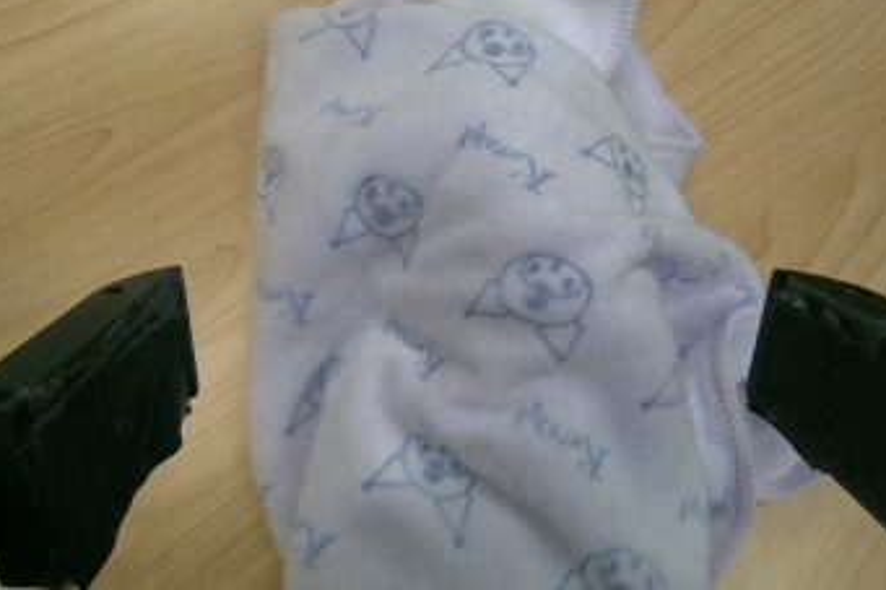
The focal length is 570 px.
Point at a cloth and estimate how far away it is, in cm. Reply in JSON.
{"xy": [487, 305], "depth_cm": 13.5}
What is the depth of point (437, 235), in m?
0.14
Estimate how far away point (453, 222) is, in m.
0.14
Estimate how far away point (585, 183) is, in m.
0.14
